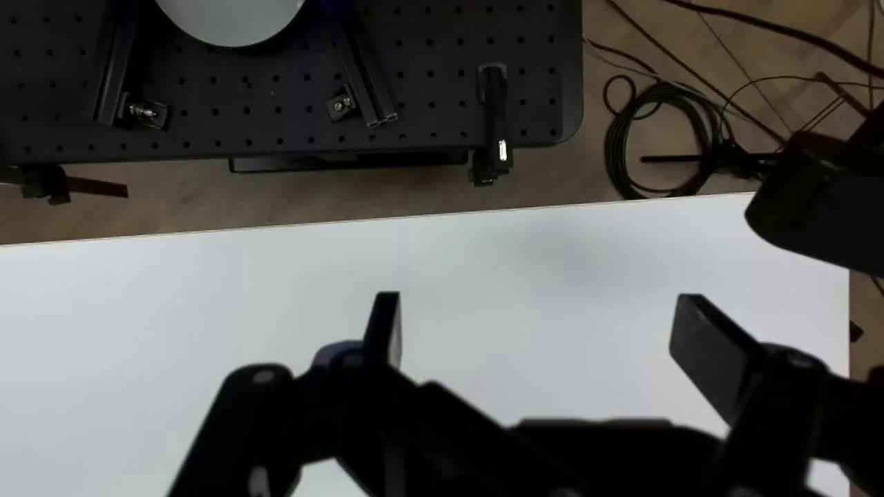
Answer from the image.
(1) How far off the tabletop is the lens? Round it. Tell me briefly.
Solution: The camera is 61 cm above the tabletop.
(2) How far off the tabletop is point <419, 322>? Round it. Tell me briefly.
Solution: Relative to the tabletop, the height of point <419, 322> is 0 cm.
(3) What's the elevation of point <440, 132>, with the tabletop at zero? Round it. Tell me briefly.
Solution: Relative to the tabletop, the height of point <440, 132> is 9 cm.
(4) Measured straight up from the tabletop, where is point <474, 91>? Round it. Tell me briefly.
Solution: Point <474, 91> is 10 cm above the tabletop.
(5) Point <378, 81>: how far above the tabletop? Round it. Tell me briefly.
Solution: Point <378, 81> is 11 cm above the tabletop.
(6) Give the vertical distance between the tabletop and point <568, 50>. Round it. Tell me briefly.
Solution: Point <568, 50> is 10 cm above the tabletop.
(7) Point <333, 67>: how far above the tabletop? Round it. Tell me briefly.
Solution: Point <333, 67> is 10 cm above the tabletop.
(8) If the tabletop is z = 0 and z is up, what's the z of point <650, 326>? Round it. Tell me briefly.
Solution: Measured up from the tabletop, point <650, 326> is at 0 cm.
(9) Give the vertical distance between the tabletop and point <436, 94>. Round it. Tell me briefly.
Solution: Measured up from the tabletop, point <436, 94> is at 10 cm.
